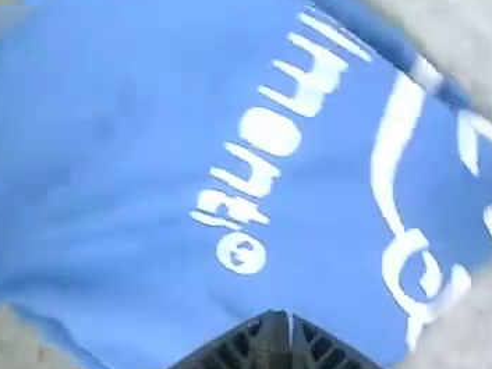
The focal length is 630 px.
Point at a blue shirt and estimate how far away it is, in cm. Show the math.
Pixel: (148, 145)
Opposite edges: (15, 25), (416, 341)
Apparent size = √((416 - 15)² + (341 - 25)²) = 511 px
Real size ≈ 17.9 cm
Depth = focal length · real size / apparent size = 630 · 17.9 / 511 = 22.1 cm
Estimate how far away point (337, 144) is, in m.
0.223
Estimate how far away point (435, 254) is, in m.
0.235
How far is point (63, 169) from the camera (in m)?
0.219
